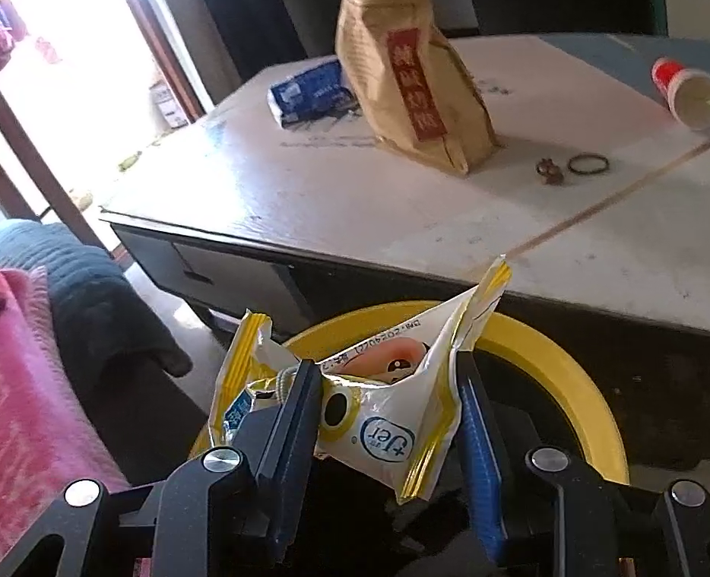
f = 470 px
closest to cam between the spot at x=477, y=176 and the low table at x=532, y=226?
The low table at x=532, y=226, by the look of it.
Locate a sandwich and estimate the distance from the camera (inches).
I don't see any sandwich in this image.
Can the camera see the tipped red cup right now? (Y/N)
Y
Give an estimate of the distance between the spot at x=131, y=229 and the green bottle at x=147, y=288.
No green bottle in view, so I can't say.
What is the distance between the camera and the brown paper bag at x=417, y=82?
It's roughly 19.3 inches from the lens.
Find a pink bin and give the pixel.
I don't see the pink bin anywhere in the frame.
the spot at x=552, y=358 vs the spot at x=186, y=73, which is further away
I think the spot at x=186, y=73.
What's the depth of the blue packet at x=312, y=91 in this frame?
It's 33.8 inches away.
